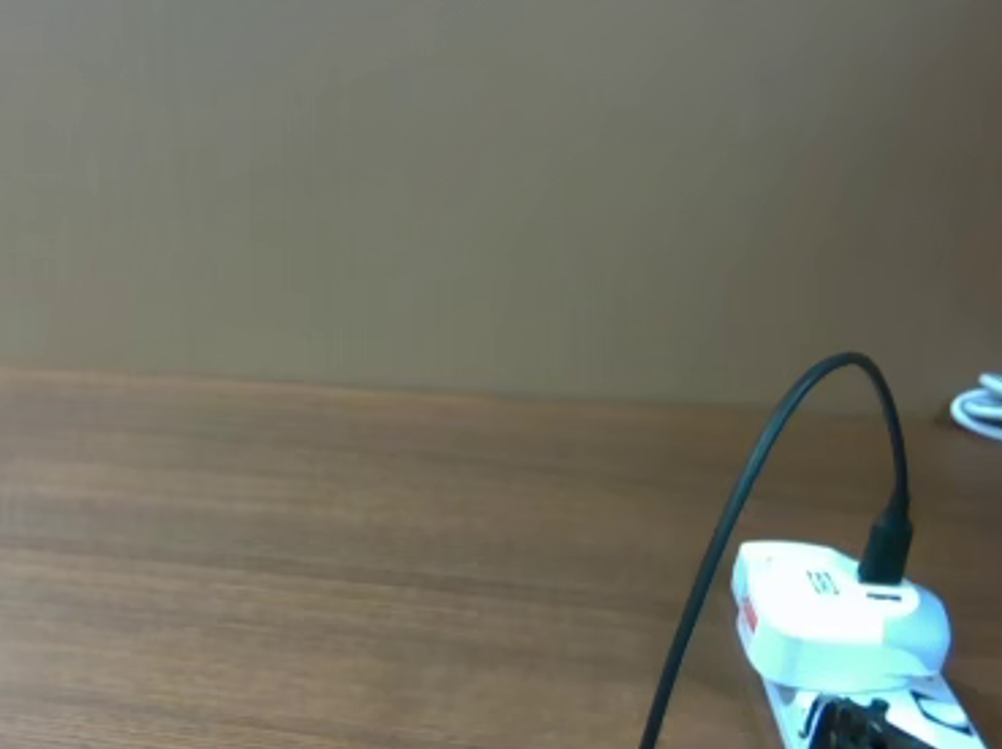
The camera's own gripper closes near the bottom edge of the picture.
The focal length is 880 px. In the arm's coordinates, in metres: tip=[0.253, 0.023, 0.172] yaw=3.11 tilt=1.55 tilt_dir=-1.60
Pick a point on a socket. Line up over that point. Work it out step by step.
Socket: pixel (848, 620)
Spot straight below the gripper: below the image
Error right in the image ≈ 0.175 m
Error up in the image ≈ 0.194 m
Image right, in the arm's axes = (cos(yaw), sin(yaw)) = (cos(3.11), sin(3.11)) = (-1.000, 0.032)
Image up, in the arm's axes = (-sin(yaw), cos(yaw)) = (-0.032, -1.000)
Move = error right × image right + error up × image up = 0.175 × (-1.000, 0.032) + 0.194 × (-0.032, -1.000) = (-0.181, -0.188) m
Target = tip + move = (0.253, 0.023) + (-0.181, -0.188) = (0.072, -0.165) m
Length of the move = √((-0.181)² + (-0.188)²) = 0.261 m
Lined up to begin with (within 0.02 m)? 0.261 ≥ 0.02, so no
